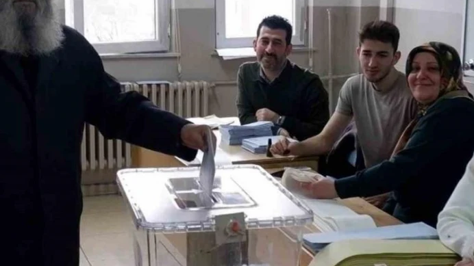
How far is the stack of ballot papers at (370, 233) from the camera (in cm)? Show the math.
Edges: (303, 243), (435, 229)
Real size ≈ 34.3 cm
Size in the image = √((435 − 303)² + (243 − 229)²) = 133 px
Focal length ≈ 740 px
Distance from the camera = focal length × real size ÷ size in the image = 740 × 34.3 ÷ 133 = 190.8 cm
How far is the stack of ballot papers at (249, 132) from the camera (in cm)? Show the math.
Edges: (221, 134), (275, 129)
Real size ≈ 24.7 cm
Size in the image = √((275 − 221)² + (134 − 129)²) = 54 px
Distance from the camera = focal length × real size ÷ size in the image = 740 × 24.7 ÷ 54 = 338.5 cm
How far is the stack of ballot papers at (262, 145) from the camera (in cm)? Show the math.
Edges: (242, 143), (295, 139)
Real size ≈ 23.3 cm
Size in the image = √((295 − 242)² + (143 − 139)²) = 53 px
Distance from the camera = focal length × real size ÷ size in the image = 740 × 23.3 ÷ 53 = 325.3 cm
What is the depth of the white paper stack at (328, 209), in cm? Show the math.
Edges: (285, 167), (362, 229)
Real size ≈ 29.0 cm
Size in the image = √((362 − 285)² + (229 − 167)²) = 99 px
Distance from the camera = focal length × real size ÷ size in the image = 740 × 29.0 ÷ 99 = 216.8 cm
